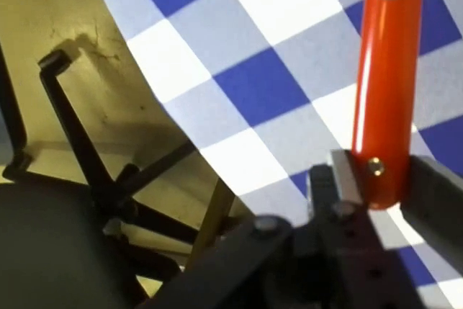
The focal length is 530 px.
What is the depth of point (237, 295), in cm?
10.1
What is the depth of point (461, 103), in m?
0.286
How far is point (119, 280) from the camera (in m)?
1.033
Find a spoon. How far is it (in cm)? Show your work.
Pixel: (391, 53)
Edges: (360, 34), (419, 39)
Apparent span = √((419 - 360)² + (39 - 34)²) = 59 px
Actual span ≈ 1.7 cm
Depth = focal length × actual span / apparent span = 530 × 1.7 / 59 = 15.3 cm
